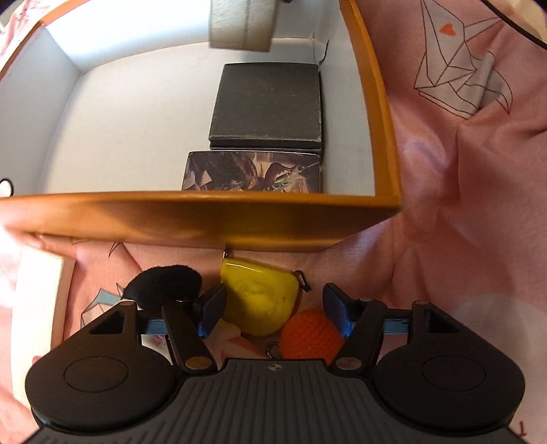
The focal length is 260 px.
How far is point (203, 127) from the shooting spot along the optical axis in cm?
17.4

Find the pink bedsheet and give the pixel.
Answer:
(461, 204)

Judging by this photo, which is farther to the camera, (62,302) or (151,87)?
(151,87)

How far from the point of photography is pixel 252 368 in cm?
6.0

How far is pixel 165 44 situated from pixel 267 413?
29.2cm

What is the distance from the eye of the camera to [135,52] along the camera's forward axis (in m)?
0.19

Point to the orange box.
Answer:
(204, 214)

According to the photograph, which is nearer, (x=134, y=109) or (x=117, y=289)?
(x=117, y=289)

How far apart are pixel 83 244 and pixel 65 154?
10.0 centimetres

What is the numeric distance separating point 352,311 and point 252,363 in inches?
2.13

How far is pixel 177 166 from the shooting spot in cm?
16.8

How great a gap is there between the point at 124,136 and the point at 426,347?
0.23 m

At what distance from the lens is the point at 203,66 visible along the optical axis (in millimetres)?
186

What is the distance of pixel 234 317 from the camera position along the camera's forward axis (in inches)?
5.58

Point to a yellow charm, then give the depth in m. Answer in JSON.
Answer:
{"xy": [258, 295], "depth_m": 0.142}

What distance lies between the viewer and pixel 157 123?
17.5 centimetres

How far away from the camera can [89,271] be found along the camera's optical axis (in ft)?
0.49

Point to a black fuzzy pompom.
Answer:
(164, 285)

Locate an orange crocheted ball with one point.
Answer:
[313,333]

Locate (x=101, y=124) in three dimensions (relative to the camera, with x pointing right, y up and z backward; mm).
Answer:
(-158, 97, -177)

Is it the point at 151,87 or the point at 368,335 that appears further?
the point at 151,87

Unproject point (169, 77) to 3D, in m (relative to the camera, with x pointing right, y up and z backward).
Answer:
(-0.095, 0.138, -0.185)

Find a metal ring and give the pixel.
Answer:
(272,350)
